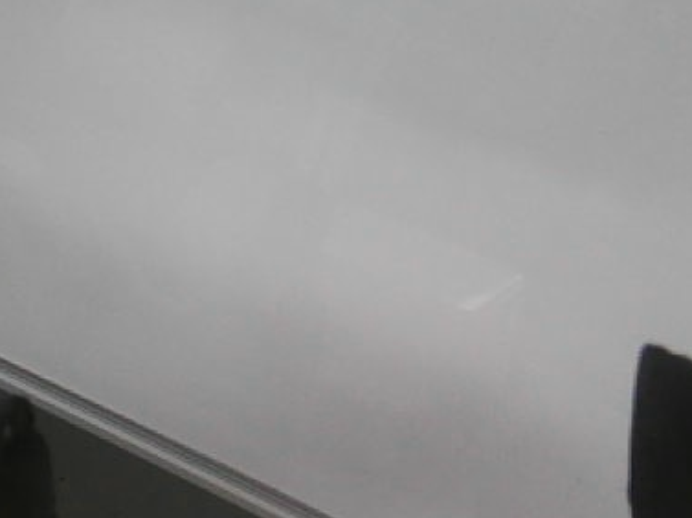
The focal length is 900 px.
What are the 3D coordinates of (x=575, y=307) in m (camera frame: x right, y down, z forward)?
(0.075, 0.016, 0.300)

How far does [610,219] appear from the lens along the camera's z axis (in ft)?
0.921

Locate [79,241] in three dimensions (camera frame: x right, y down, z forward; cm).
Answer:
(-10.9, -0.7, 37.0)

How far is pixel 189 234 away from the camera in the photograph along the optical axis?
0.346 metres

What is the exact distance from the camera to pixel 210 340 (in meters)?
0.369

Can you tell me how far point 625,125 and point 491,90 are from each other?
4.0 cm

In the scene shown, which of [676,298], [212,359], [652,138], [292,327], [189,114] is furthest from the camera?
[212,359]

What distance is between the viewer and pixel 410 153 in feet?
0.968

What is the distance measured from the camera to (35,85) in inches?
13.38

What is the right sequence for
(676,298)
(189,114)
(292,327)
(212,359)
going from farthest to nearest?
1. (212,359)
2. (292,327)
3. (189,114)
4. (676,298)

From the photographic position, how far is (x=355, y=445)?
0.367 meters

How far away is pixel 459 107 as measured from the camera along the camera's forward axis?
28.1 centimetres

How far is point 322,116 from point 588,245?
0.314 ft

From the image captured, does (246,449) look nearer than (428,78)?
No

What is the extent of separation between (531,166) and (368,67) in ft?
0.198

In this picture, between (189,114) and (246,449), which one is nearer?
(189,114)

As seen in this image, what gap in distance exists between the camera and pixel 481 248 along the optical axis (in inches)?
11.89

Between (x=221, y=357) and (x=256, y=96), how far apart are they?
0.385 ft

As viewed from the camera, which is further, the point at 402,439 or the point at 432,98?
the point at 402,439

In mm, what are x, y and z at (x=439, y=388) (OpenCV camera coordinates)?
(34, 47, 337)

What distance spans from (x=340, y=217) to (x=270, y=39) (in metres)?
0.066

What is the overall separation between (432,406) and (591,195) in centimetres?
10.7

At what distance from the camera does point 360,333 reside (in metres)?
0.338
